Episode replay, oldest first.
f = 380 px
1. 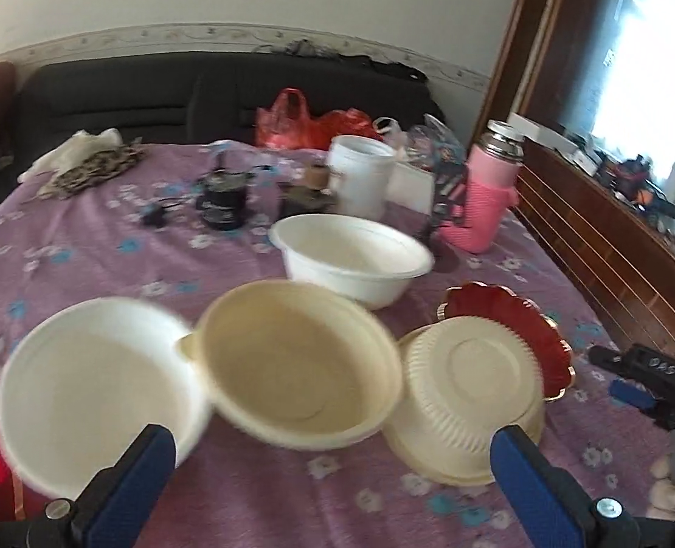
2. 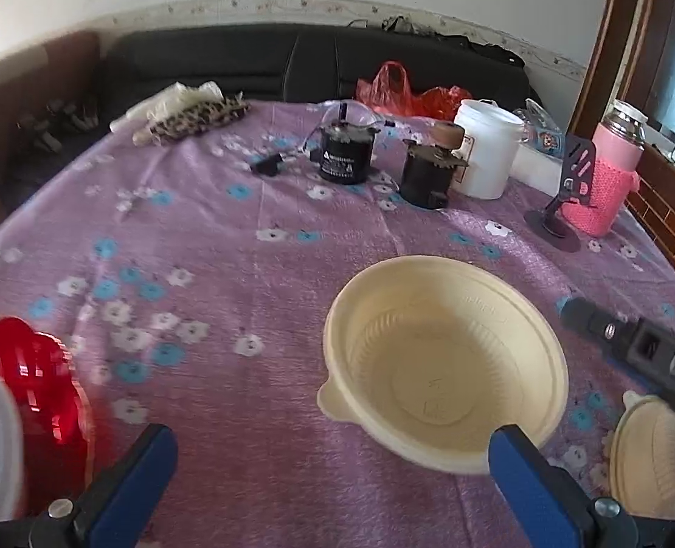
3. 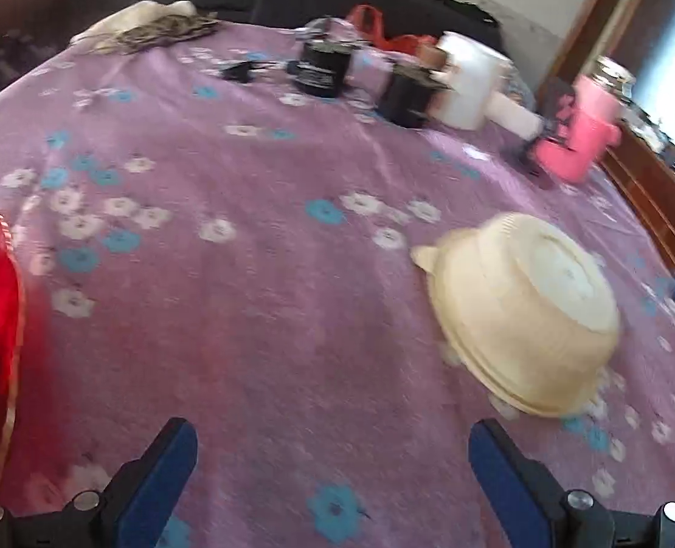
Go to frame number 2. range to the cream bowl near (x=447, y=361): 0.243m
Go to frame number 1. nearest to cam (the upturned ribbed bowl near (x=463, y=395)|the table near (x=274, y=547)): The table
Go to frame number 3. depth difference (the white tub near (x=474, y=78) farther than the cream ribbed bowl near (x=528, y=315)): 0.200m
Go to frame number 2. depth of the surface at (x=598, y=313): 0.153m
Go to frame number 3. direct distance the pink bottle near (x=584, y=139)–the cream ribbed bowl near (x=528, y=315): 0.366m
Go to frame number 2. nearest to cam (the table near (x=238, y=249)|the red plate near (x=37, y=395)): The red plate
